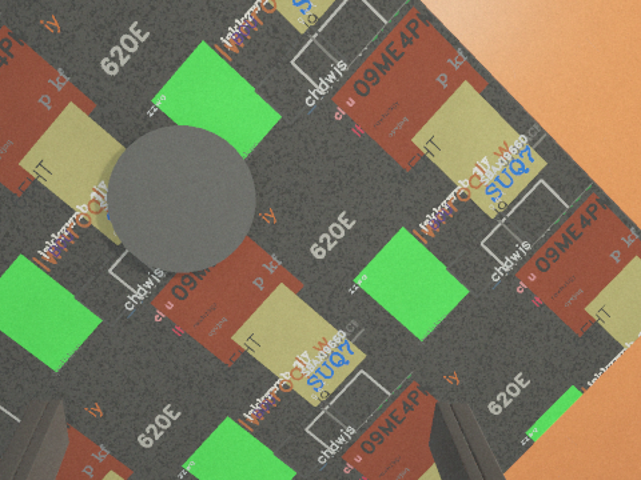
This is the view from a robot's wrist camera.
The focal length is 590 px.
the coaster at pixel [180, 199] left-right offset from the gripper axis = 0.04 m left
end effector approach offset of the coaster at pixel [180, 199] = 0.25 m
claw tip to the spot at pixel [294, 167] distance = 0.27 m
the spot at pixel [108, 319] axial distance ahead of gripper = 0.23 m
